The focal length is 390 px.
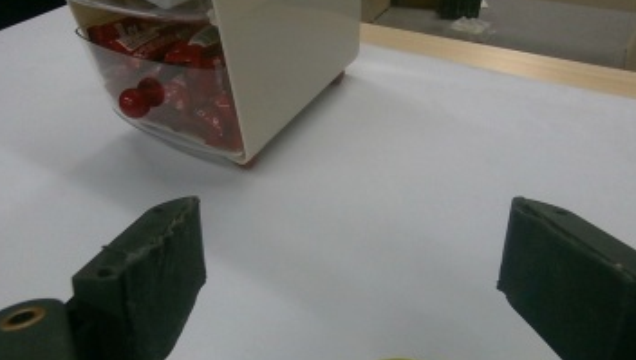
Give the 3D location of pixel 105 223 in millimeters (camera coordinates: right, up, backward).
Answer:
(-128, -26, -235)

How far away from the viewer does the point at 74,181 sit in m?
0.26

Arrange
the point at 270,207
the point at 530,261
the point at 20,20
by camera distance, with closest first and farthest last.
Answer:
the point at 530,261 → the point at 270,207 → the point at 20,20

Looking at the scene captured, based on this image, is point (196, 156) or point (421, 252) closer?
point (421, 252)

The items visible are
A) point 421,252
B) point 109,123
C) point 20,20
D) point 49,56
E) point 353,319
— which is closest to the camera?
point 353,319

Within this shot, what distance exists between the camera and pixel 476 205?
0.767 feet

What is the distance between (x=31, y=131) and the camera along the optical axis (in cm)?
30.9

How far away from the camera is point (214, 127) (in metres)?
0.23

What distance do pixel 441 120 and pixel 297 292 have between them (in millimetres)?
176

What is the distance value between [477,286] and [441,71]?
0.22 metres

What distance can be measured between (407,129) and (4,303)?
0.26 meters

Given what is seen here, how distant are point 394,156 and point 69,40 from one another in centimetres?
39.2

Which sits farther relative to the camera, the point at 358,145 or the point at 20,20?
the point at 20,20

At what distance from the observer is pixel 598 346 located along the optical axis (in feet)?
0.22

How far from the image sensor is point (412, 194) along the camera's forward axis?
0.795ft

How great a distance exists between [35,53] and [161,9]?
0.32 meters

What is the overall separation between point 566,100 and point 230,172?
0.27 meters

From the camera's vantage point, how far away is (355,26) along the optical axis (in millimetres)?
306

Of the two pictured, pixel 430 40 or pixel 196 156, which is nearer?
pixel 196 156

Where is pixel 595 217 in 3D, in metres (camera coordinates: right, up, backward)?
(0.159, -0.022, -0.224)

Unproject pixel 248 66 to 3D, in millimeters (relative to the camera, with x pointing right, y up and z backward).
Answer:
(-37, 61, -212)

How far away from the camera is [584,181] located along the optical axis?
24.5cm

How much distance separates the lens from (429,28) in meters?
2.06
